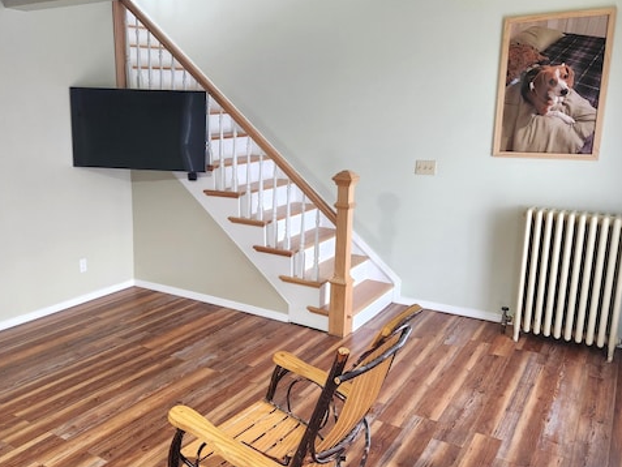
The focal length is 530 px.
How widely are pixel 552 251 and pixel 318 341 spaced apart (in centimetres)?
173

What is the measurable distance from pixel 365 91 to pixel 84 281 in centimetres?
284

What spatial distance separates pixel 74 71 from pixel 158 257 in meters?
1.70

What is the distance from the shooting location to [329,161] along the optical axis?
4635mm

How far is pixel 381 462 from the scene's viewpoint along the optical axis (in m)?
2.46

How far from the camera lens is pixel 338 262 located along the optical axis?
3.83m

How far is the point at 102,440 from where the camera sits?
2.52 meters

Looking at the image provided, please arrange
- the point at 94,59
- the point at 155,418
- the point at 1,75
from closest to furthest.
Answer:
the point at 155,418
the point at 1,75
the point at 94,59

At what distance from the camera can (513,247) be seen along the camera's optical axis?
404 cm

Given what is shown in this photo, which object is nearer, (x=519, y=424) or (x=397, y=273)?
(x=519, y=424)

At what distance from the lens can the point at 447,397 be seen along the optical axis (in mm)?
3075

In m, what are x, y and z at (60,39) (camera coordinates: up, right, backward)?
(1.47, -1.90, -3.83)

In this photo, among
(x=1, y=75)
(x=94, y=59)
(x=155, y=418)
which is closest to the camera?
(x=155, y=418)

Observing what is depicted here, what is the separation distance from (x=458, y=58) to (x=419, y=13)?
468 mm

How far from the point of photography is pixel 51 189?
3.95 meters

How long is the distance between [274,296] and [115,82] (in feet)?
7.31

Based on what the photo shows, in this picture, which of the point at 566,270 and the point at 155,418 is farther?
the point at 566,270

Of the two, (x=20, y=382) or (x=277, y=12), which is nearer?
(x=20, y=382)

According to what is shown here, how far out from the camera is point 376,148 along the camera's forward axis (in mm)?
4412

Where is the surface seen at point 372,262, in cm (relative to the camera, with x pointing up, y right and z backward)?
(-25, 52, -460)

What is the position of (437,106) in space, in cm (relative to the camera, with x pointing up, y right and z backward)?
(99, 97, -412)

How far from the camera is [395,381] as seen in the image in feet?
10.6

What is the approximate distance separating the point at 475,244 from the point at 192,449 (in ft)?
9.80
